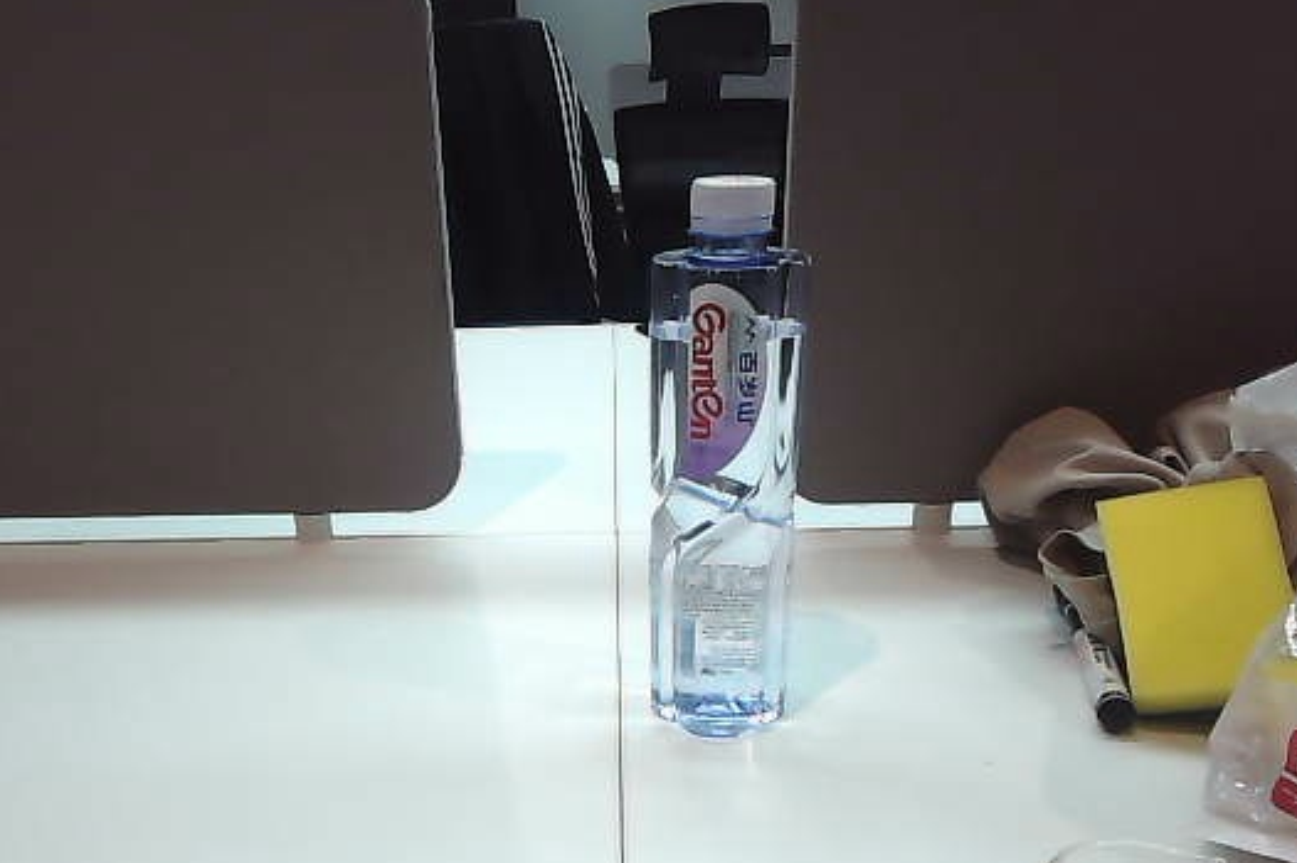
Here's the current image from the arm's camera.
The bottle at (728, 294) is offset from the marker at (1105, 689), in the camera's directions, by 18cm left, 16cm up and 7cm back.
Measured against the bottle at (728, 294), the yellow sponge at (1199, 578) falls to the right in the image.
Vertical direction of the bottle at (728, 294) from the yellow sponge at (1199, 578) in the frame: up
